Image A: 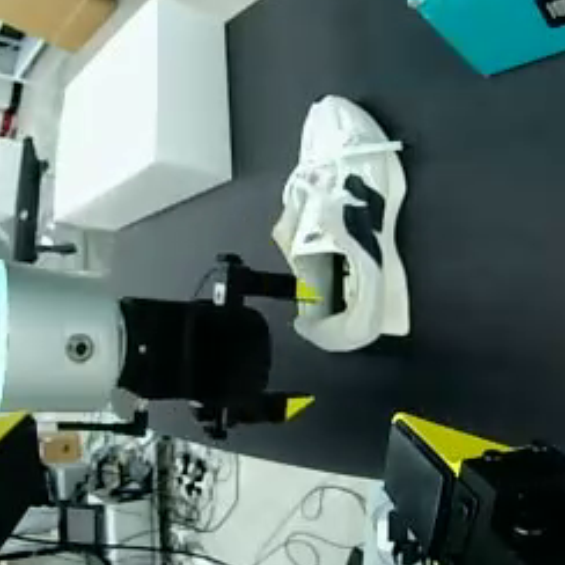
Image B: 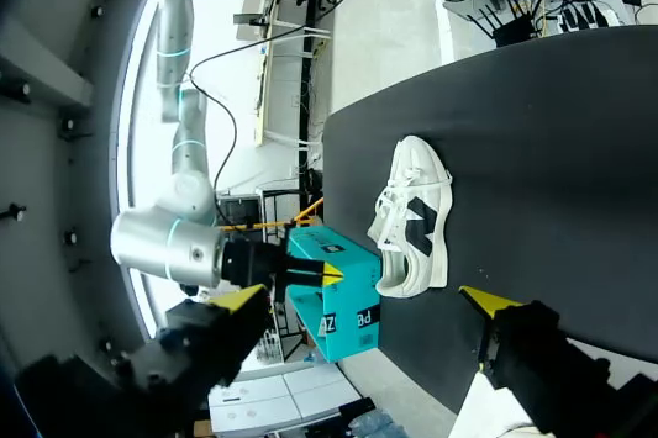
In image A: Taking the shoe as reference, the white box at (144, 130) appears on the left side in the photo.
